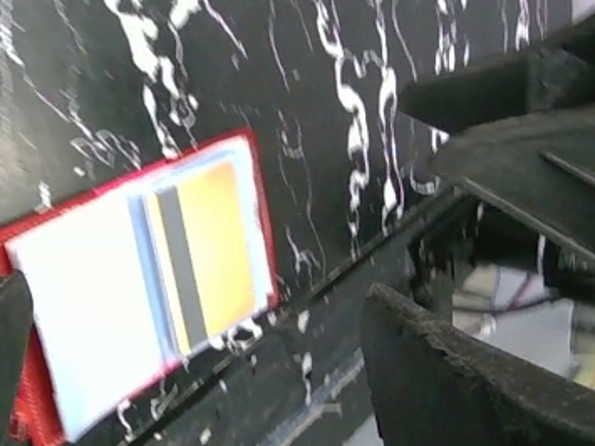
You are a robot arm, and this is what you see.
From the camera, how far is the spot at pixel (411, 445)?
Approximately 11.3 cm.

From the camera, how far is the spot at pixel (76, 435)?
Approximately 28.0 cm.

From the camera, how far is the spot at pixel (342, 398)?
Approximately 46.6 cm.

From the camera, how far is the spot at pixel (372, 316)?
Approximately 13.7 cm.

From the camera, how far is the spot at pixel (156, 445)?
Approximately 34.0 cm.

From the camera, how far is the spot at pixel (408, 430)?
Approximately 11.5 cm.

Compute the depth of the spot at pixel (138, 399) in camera coordinates.
About 32.1 cm from the camera.

Measure the spot at pixel (372, 316) to the spot at pixel (408, 430), straight line.
Best guess: 2.8 cm.

